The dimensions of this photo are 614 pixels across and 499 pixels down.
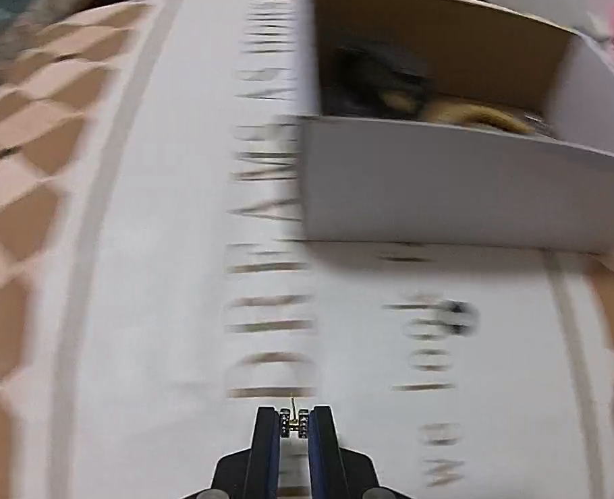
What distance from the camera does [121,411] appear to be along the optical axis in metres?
0.14

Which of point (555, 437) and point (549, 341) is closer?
point (555, 437)

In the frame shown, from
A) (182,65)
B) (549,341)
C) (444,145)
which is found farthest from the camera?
(182,65)

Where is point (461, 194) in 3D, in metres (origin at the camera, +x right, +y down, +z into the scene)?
(0.059, -0.022, 0.150)

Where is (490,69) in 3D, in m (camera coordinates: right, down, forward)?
(0.113, -0.115, 0.222)

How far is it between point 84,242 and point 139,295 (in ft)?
0.15

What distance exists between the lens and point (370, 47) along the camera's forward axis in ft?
0.59

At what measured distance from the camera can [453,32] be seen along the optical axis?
0.20 m

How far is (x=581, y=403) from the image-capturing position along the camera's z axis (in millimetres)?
143

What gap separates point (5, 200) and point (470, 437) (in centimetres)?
26.5

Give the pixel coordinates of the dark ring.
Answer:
(456, 316)

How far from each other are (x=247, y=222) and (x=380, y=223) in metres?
0.06

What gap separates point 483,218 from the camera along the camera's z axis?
164 millimetres

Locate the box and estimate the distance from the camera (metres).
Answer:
(456, 190), 0.149 metres

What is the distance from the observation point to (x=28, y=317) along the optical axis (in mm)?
156

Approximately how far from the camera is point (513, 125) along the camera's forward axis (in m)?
0.22

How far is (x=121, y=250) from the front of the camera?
176 mm

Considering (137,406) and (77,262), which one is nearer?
(137,406)

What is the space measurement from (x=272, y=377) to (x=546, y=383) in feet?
0.38
